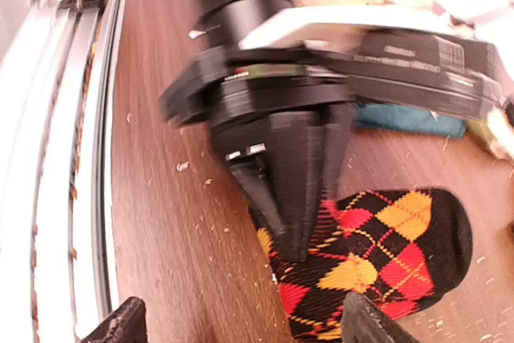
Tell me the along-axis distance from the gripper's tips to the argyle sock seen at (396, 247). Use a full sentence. The gripper's remaining advance to be level with the argyle sock seen at (396, 247) is 2.7 in.
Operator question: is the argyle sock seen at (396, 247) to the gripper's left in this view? no
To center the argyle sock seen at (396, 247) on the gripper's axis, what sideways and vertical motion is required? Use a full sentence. The in-plane displacement from the gripper axis to the argyle sock seen at (396, 247) amounts to 3.9 in to the right and 1.3 in down.
